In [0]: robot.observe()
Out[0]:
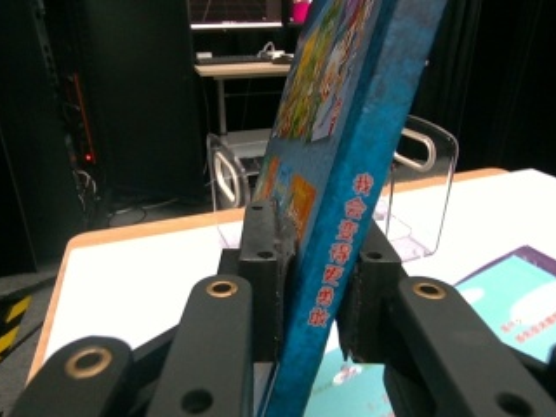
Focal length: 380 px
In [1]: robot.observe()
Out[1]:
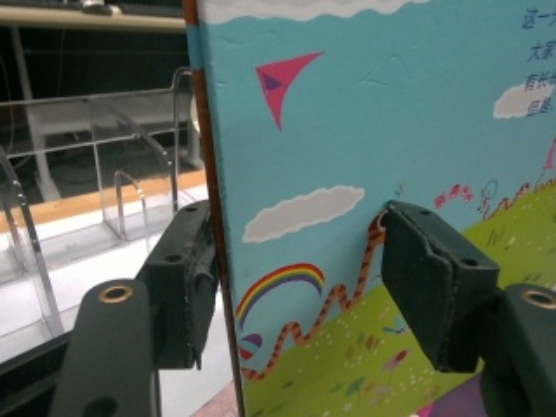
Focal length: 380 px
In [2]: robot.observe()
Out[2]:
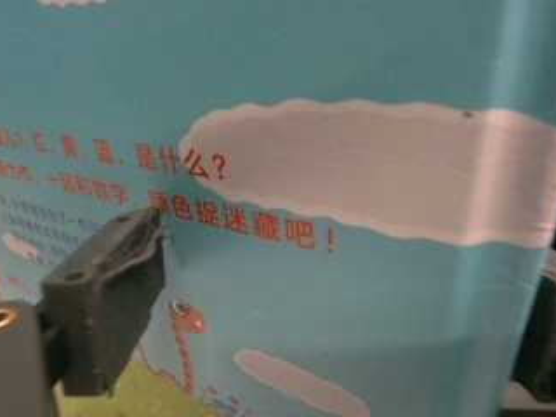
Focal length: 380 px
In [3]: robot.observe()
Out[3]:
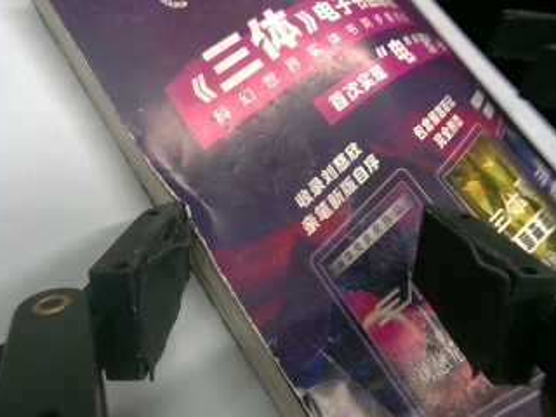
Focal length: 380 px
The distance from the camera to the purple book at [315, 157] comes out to 11.7 cm.
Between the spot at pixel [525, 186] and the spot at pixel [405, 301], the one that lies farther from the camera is the spot at pixel [525, 186].
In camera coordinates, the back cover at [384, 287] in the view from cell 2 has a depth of 7.4 cm.
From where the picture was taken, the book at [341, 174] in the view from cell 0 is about 7.2 cm away.
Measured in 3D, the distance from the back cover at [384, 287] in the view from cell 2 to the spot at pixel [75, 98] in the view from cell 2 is 8.7 cm.
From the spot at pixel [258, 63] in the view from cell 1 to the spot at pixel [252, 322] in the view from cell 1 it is 5.8 cm.
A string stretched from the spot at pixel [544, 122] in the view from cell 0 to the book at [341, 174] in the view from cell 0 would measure 176.5 cm.
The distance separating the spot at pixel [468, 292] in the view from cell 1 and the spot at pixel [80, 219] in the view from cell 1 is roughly 36.3 cm.
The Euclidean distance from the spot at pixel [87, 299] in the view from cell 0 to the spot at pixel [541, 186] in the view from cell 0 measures 70.4 cm.
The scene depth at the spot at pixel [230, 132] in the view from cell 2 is 7.6 cm.
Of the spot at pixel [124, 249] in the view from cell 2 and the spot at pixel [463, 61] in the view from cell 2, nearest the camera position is the spot at pixel [463, 61] in the view from cell 2.
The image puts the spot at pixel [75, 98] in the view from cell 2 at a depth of 9.4 cm.
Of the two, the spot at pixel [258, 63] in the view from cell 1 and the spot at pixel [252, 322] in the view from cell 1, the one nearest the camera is the spot at pixel [258, 63] in the view from cell 1.
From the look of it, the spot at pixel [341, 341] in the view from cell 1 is 11.4 cm from the camera.
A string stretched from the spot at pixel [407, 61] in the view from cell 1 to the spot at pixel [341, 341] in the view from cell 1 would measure 7.9 cm.
